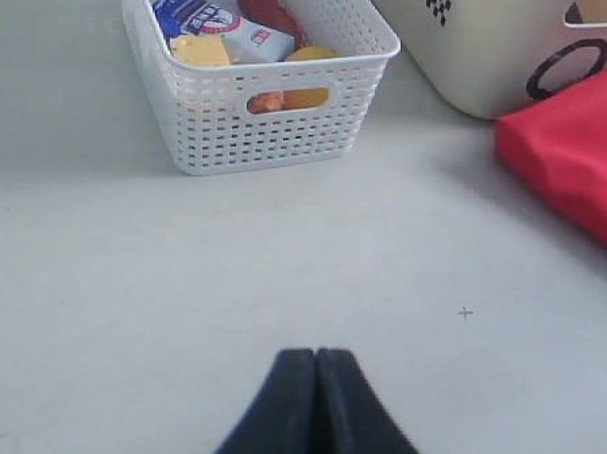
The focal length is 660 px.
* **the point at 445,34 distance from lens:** 48.9 centimetres
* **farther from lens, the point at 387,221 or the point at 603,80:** The point at 603,80
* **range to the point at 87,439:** 29.7 centimetres
